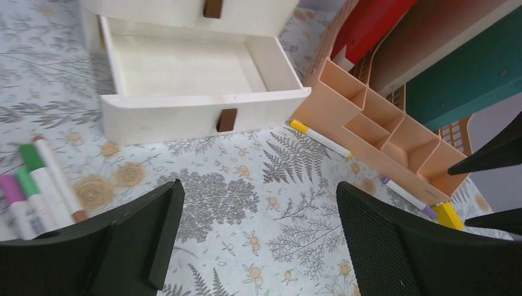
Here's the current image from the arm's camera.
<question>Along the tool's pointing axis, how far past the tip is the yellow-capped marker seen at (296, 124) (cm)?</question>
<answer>23 cm from the fingertips.</answer>
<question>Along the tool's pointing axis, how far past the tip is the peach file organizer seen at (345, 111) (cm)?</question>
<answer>23 cm from the fingertips.</answer>
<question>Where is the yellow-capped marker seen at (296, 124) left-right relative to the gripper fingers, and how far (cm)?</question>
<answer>My estimate is 6 cm to the right.</answer>
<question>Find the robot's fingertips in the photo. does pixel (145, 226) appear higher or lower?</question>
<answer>Pixel (145, 226) is lower in the photo.</answer>
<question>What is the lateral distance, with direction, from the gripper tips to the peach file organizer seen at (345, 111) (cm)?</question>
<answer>That's 13 cm to the right.</answer>
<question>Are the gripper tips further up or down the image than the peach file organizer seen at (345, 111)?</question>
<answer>In the image, the gripper tips appear further down.</answer>
